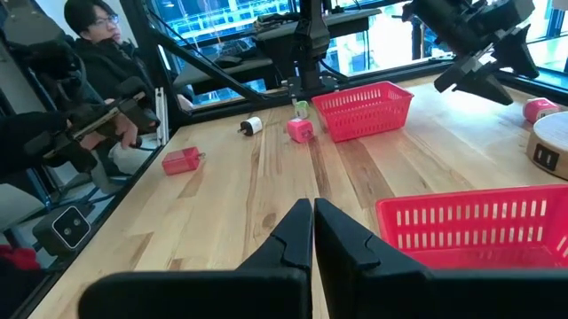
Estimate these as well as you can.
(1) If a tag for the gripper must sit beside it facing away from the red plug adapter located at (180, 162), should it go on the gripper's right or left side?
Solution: right
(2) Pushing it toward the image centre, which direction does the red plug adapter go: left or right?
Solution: right
